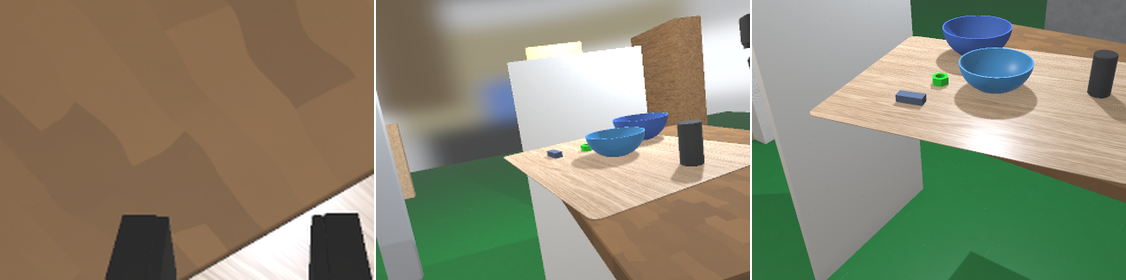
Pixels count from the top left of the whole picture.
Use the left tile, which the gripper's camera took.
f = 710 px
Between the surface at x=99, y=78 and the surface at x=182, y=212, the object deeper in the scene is the surface at x=182, y=212.
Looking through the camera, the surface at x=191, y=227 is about 267 millimetres away.
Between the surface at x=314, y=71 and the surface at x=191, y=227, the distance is 85 millimetres.
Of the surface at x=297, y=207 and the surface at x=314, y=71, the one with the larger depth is the surface at x=297, y=207.
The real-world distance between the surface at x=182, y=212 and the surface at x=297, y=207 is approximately 42 millimetres.
